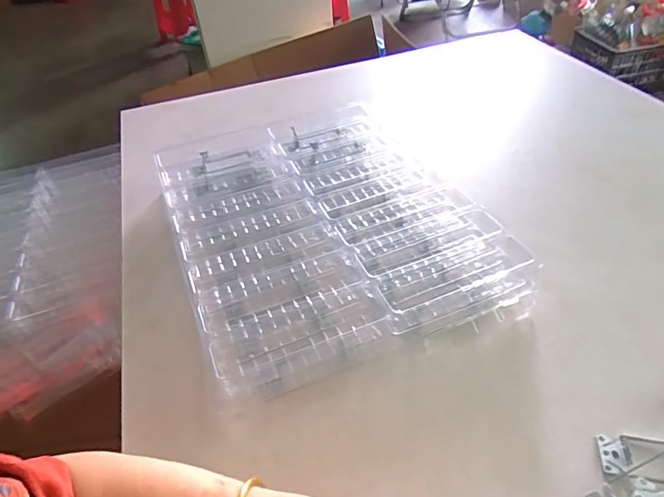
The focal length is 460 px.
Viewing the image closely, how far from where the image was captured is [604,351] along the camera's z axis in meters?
0.452

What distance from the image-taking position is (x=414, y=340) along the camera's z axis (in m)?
0.462

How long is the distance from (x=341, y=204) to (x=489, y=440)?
322 mm

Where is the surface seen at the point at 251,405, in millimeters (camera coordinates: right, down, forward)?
(-74, 145, 429)

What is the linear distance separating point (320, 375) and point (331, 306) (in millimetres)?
69

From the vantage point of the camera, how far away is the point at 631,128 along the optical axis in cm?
70.1

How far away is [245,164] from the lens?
68.5cm

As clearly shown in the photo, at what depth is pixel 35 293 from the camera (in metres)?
0.659

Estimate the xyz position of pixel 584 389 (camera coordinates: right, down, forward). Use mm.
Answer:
(231, 129, 424)

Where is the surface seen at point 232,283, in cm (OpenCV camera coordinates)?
(-10.7, 3.8, 49.8)

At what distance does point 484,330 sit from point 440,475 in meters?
0.152

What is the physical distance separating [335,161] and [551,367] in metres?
0.384

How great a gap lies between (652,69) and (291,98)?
69.89 inches

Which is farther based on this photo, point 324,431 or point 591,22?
point 591,22

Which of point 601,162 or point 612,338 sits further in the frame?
point 601,162

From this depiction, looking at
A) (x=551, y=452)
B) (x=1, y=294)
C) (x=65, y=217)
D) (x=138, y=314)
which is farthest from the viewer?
(x=65, y=217)

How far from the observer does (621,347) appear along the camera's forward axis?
454mm

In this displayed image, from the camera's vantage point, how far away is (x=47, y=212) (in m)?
0.822

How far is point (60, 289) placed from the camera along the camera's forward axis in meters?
0.678

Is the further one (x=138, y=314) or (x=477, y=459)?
(x=138, y=314)

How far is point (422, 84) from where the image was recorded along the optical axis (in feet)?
3.221

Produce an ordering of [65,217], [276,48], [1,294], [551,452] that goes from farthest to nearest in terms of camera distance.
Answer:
[276,48]
[65,217]
[1,294]
[551,452]

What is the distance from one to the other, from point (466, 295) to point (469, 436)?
0.437ft
